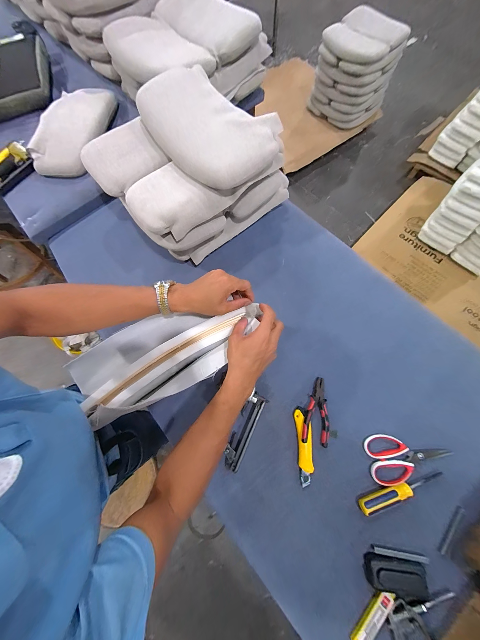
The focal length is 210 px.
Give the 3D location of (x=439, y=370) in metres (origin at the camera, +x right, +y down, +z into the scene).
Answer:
(0.526, 0.132, 0.541)

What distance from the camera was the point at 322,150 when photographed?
62.68 inches

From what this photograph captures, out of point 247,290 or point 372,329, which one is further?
point 372,329

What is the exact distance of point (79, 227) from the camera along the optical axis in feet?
2.42

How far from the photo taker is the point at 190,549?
1.02m

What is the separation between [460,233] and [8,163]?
2.14 meters

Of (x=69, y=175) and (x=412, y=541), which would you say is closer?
(x=412, y=541)

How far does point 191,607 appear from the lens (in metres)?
0.92

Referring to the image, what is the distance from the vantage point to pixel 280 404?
0.53 metres

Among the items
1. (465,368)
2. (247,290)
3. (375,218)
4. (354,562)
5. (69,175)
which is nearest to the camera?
(247,290)

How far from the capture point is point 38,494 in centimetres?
19.6

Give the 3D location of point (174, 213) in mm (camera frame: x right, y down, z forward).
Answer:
(-161, -262, 504)

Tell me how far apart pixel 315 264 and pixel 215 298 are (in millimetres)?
434

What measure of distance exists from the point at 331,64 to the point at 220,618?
317.7 centimetres

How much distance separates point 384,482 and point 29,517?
613mm

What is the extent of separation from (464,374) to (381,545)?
0.45 meters

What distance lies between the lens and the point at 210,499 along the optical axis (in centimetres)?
48.1

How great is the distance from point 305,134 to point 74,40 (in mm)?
1525

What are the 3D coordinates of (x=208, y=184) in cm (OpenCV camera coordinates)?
(-7.7, -33.5, 50.8)

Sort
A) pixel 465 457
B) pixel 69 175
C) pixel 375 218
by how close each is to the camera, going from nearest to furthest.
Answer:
pixel 465 457 < pixel 69 175 < pixel 375 218

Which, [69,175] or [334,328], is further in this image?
[69,175]

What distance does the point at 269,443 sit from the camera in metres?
0.51

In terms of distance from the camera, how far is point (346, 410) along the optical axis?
520 mm
